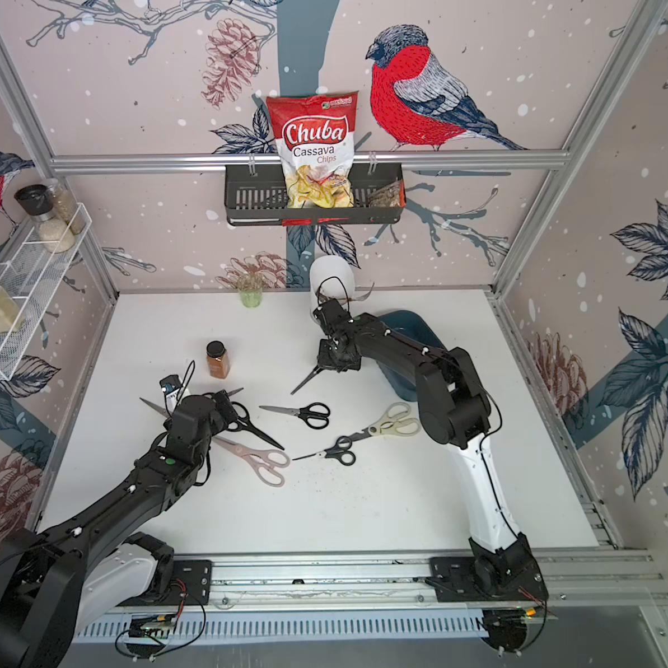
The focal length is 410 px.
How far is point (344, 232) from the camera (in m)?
1.154
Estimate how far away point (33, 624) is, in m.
0.399
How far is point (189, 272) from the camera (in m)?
1.234
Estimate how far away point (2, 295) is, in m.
0.699
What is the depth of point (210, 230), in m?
1.132
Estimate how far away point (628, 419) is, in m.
0.817
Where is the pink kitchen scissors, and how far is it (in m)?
(265, 463), 0.894 m
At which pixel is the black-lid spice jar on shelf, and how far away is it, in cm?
(55, 236), 84.1 cm
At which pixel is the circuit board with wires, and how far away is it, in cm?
(185, 625), 71.1 cm
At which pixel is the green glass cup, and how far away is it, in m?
(251, 293), 1.129 m
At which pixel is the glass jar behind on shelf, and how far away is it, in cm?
(75, 219), 88.2 cm
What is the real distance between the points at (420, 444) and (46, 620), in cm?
75.4
